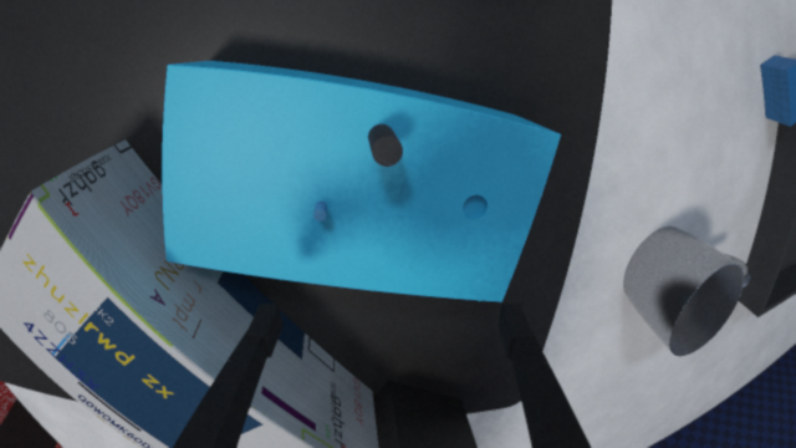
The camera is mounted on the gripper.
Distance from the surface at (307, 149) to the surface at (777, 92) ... 37 centimeters
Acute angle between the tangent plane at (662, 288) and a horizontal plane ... 88 deg
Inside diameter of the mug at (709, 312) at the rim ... 8 centimeters
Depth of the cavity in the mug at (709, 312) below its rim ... 6 centimeters
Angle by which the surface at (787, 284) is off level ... 90 deg
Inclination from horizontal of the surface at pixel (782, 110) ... 89 deg
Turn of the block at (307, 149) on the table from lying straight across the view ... 12 deg
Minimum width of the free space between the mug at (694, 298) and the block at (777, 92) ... 13 centimeters
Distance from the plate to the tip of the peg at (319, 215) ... 1 centimeter
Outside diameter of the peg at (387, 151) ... 1 centimeter
